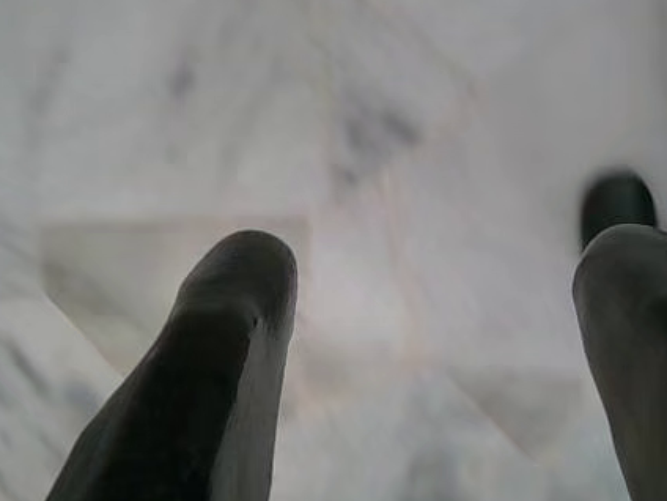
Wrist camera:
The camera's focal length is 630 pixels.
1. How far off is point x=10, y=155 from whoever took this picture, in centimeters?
Somewhere near 82.9 cm.
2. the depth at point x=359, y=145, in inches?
25.0 in.
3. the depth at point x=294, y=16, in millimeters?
Approximately 639 mm.
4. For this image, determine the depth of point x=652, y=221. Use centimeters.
The camera is 56.2 cm from point x=652, y=221.
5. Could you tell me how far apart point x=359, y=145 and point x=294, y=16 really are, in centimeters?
Somewhere around 14.6 cm.
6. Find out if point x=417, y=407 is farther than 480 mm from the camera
Yes.
